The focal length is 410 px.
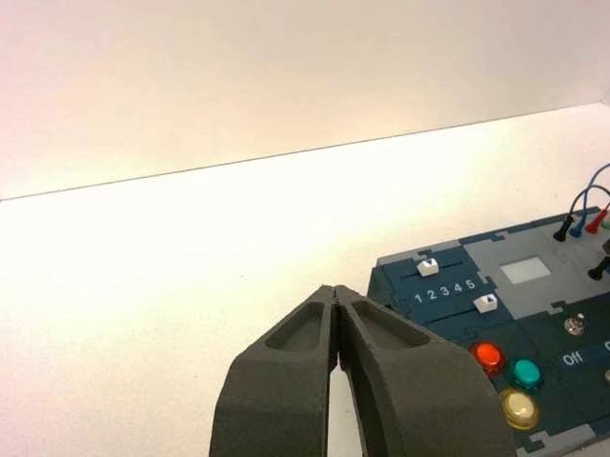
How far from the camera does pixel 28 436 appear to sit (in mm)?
403

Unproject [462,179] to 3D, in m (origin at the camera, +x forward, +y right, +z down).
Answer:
(0.672, 0.257, -0.080)

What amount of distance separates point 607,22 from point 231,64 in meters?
0.646

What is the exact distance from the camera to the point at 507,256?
450 mm

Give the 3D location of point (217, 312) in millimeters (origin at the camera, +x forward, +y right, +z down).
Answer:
(500, -105, 102)

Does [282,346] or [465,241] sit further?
[465,241]

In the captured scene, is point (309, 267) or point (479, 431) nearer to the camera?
point (479, 431)

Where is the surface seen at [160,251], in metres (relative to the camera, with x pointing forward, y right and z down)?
(0.563, -0.197, 0.032)

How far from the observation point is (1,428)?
1.335 ft

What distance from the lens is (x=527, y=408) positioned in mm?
332

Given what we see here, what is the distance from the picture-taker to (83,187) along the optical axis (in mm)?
654

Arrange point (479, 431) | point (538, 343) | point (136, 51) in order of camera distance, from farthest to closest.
point (136, 51) → point (538, 343) → point (479, 431)

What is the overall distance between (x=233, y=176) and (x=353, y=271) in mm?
262

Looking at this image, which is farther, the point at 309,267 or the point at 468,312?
the point at 309,267

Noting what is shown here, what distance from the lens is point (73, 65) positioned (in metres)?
0.526

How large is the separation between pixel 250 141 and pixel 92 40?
0.848 ft

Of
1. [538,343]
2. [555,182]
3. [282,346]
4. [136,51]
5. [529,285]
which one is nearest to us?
[282,346]

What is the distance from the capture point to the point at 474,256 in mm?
449

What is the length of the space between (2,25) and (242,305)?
431mm

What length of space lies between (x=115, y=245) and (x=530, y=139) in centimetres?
72.2

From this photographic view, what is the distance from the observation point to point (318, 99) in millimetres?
658

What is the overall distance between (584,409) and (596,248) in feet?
0.652

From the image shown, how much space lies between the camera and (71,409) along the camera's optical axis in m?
0.420
